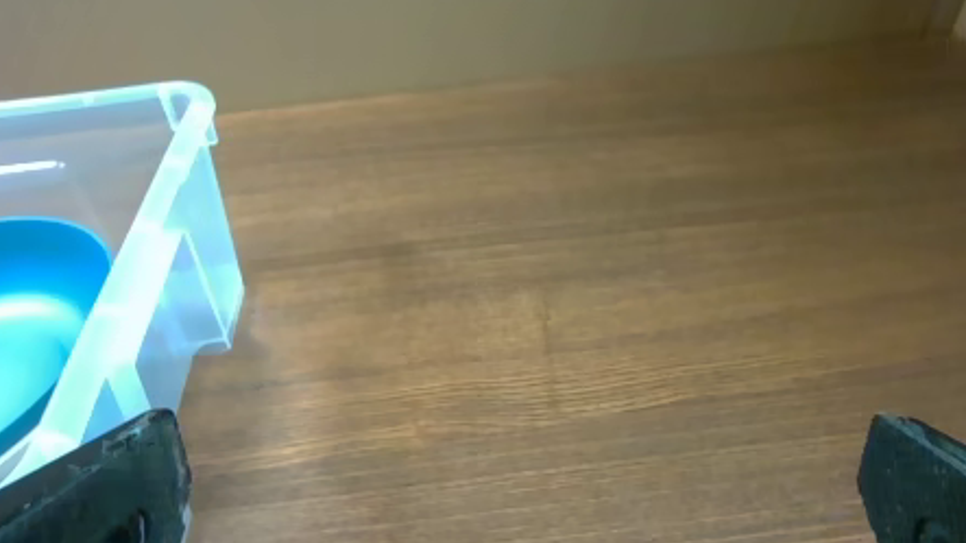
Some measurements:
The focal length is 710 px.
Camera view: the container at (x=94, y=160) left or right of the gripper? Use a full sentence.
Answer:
The side of the gripper that the container at (x=94, y=160) is on is the left.
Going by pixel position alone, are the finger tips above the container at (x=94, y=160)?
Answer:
No.
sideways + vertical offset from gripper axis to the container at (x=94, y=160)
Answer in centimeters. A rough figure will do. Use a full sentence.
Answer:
The in-plane displacement from the gripper axis to the container at (x=94, y=160) amounts to 27 cm left and 9 cm down.
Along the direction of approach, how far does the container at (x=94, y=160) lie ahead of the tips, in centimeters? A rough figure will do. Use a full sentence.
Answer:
Depth-wise, along the approach, the container at (x=94, y=160) lies in front of the fingers by 31 cm.
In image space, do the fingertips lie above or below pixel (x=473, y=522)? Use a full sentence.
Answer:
The fingertips appear above pixel (x=473, y=522) in the image.
